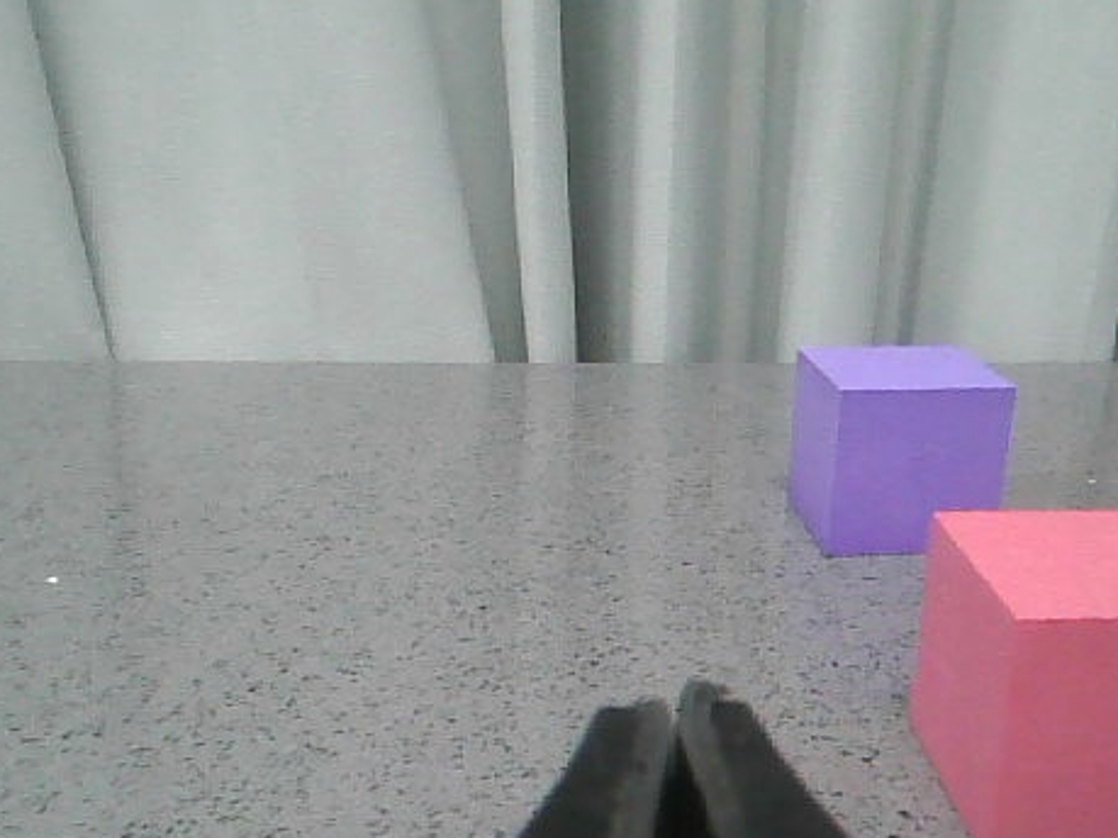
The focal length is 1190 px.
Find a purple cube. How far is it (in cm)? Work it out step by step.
Pixel: (902, 429)
Edge pixels: (792, 450), (1007, 450)
Apparent size = 1007 − 792 = 215 px
Physical size ≈ 7.8 cm
Distance = focal length × physical size ÷ apparent size = 1190 × 7.8 ÷ 215 = 43.2 cm
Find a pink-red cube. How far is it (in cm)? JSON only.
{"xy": [1109, 661], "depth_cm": 24.1}
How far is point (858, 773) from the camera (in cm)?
28.8
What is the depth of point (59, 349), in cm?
62.5
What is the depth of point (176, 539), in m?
0.414
